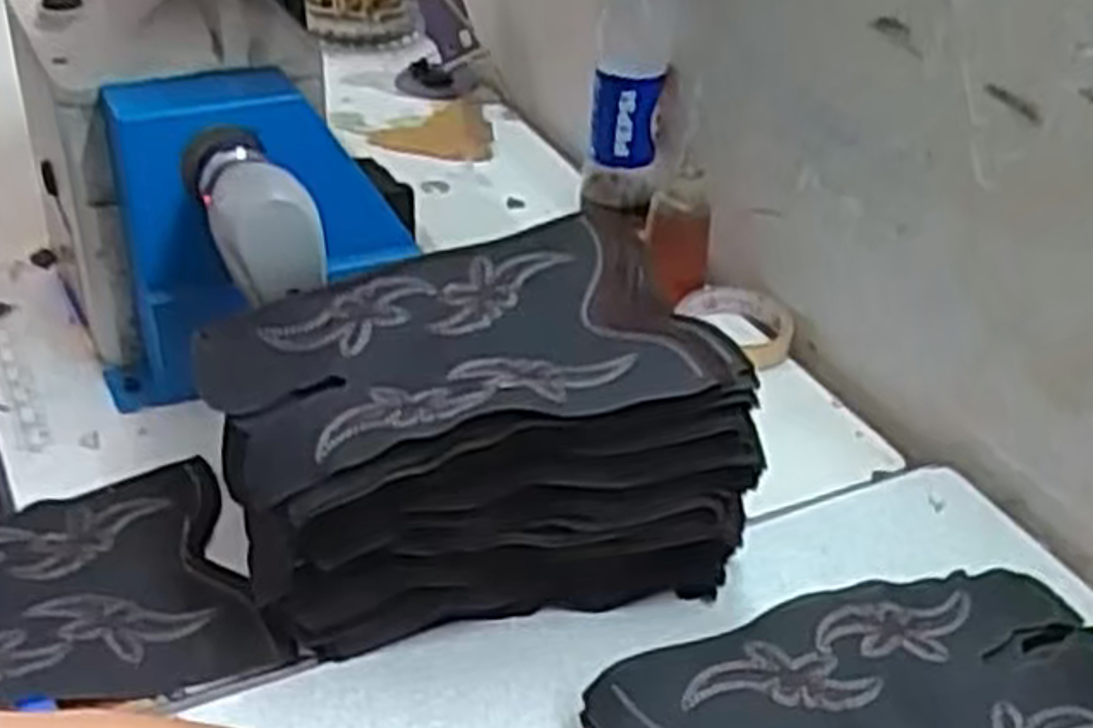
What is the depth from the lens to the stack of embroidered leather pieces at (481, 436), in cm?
67.6
